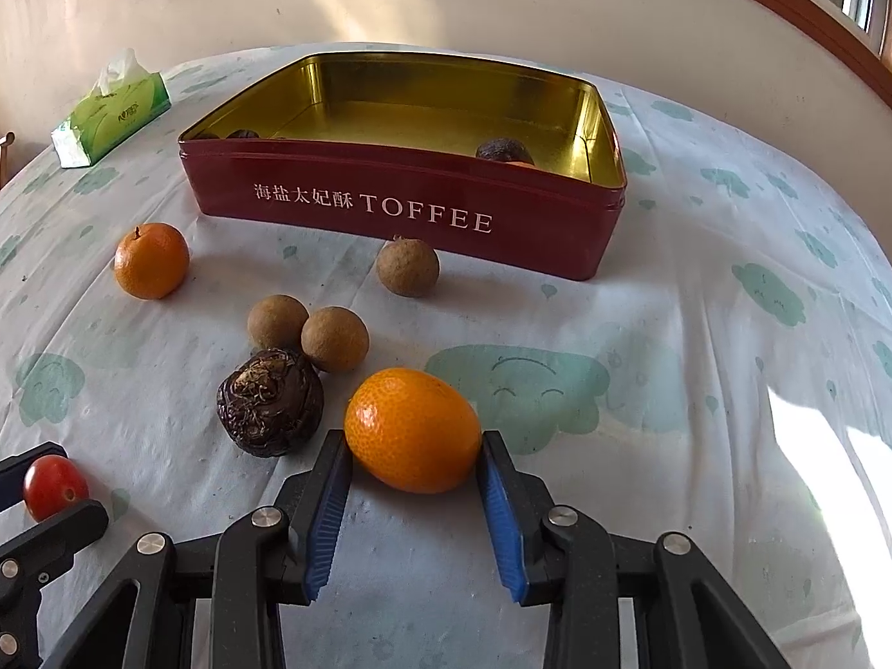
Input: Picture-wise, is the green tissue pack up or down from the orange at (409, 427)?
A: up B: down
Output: A: up
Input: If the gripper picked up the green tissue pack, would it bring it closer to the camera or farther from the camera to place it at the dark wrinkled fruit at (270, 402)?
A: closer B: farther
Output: A: closer
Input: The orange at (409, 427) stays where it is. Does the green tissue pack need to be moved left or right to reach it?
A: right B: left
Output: A: right
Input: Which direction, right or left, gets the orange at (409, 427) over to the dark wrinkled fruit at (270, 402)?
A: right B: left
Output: B: left
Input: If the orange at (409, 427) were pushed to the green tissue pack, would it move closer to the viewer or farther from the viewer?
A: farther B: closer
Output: A: farther
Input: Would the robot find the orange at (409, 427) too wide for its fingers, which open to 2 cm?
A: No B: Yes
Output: B: Yes
